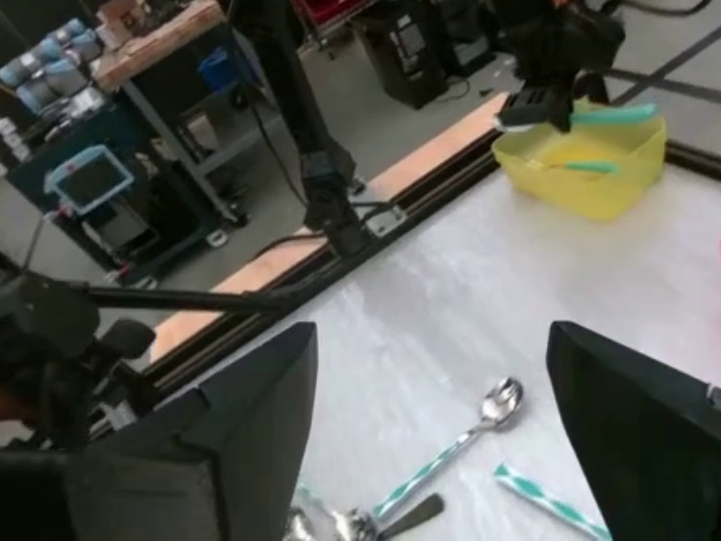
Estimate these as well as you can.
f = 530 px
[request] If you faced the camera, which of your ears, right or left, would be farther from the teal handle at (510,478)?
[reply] right
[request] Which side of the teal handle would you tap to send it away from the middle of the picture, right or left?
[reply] left
